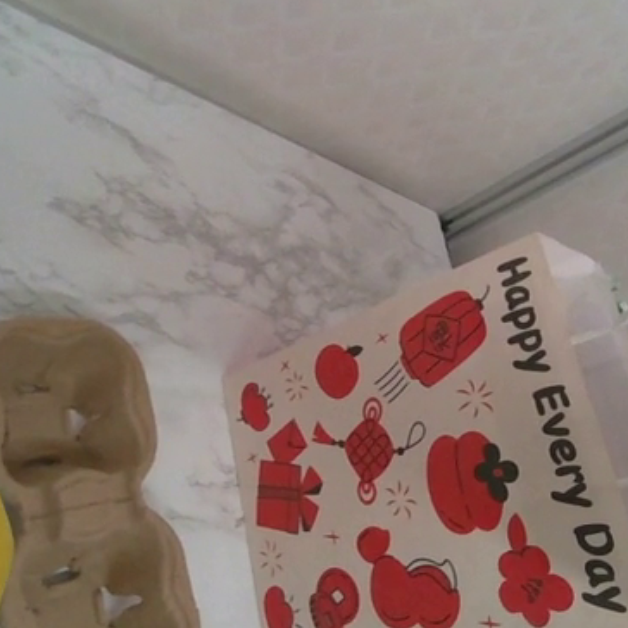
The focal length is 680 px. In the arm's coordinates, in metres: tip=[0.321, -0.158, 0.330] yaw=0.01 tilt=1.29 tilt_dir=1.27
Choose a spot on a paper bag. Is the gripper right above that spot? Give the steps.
Paper bag: pixel (440, 454)
Spot straight below the gripper: left of the picture
Offset right in the picture ≈ 0.234 m
Offset up in the picture ≈ 0.135 m
Picture right, in the arm's axes = (cos(yaw), sin(yaw)) = (cos(0.01), sin(0.01)) = (1.000, 0.010)
Picture up, in the arm's axes = (-sin(yaw), cos(yaw)) = (-0.010, 1.000)
Move = offset right · picture right + offset up · picture up = 0.234 · (1.000, 0.010) + 0.135 · (-0.010, 1.000) = (0.233, 0.137) m
Goal = tip + move = (0.321, -0.158) + (0.233, 0.137) = (0.554, -0.021) m
Length of the move = √(0.233² + 0.137²) = 0.270 m
Lined up (within 0.02 m)? 0.270 ≥ 0.02, so no
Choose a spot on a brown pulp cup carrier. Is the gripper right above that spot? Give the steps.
Brown pulp cup carrier: pixel (80, 525)
Spot straight below the gripper: left of the picture
Offset right in the picture ≈ 0.089 m
Offset up in the picture ≈ 0.084 m
Picture right, in the arm's axes = (cos(yaw), sin(yaw)) = (cos(0.01), sin(0.01)) = (1.000, 0.010)
Picture up, in the arm's axes = (-sin(yaw), cos(yaw)) = (-0.010, 1.000)
Move = offset right · picture right + offset up · picture up = 0.089 · (1.000, 0.010) + 0.084 · (-0.010, 1.000) = (0.088, 0.085) m
Goal = tip + move = (0.321, -0.158) + (0.088, 0.085) = (0.409, -0.073) m
Length of the move = √(0.088² + 0.085²) = 0.122 m
Lined up (within 0.02 m)? 0.122 ≥ 0.02, so no
